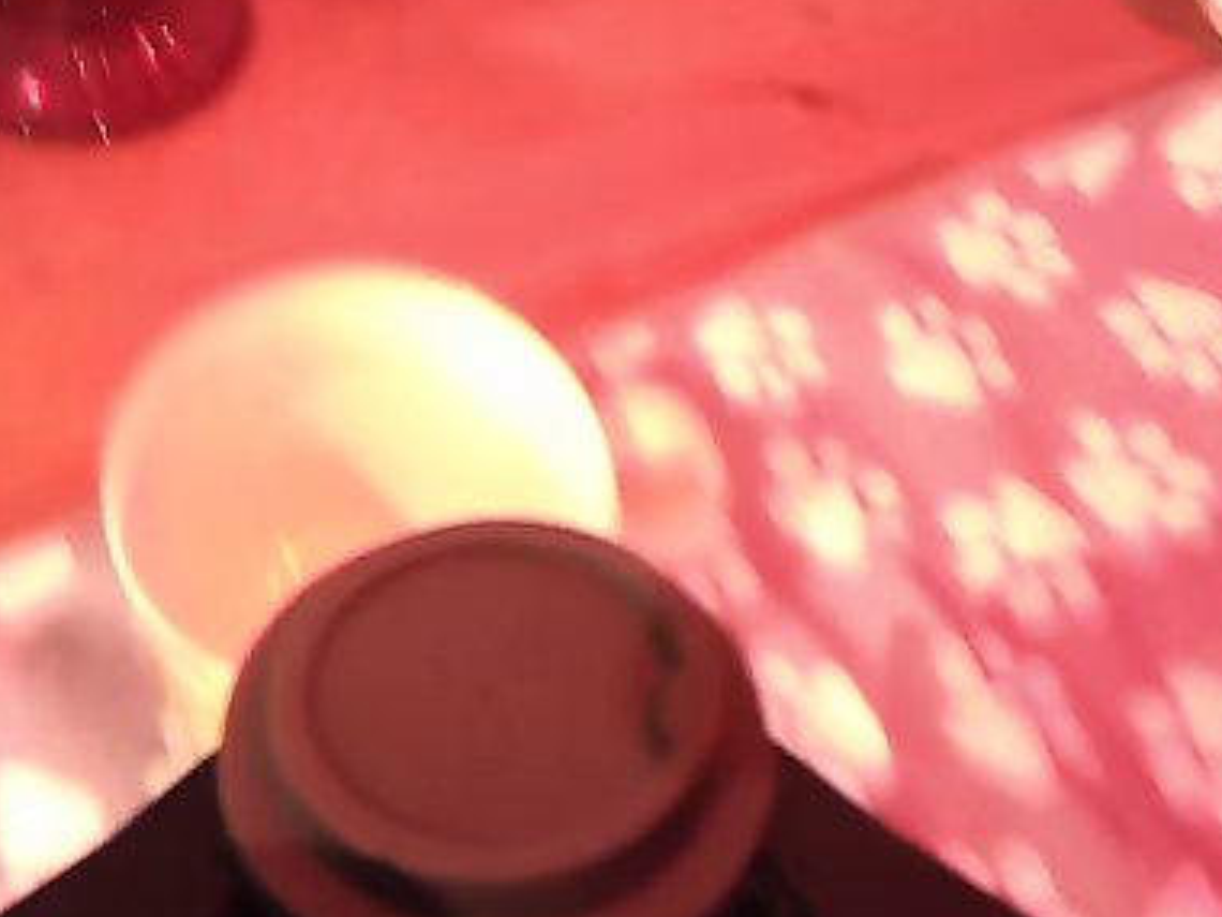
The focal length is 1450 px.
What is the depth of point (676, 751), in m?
0.086
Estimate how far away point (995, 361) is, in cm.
34.6
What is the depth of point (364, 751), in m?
0.087
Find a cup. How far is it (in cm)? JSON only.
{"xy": [332, 413], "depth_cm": 27.1}
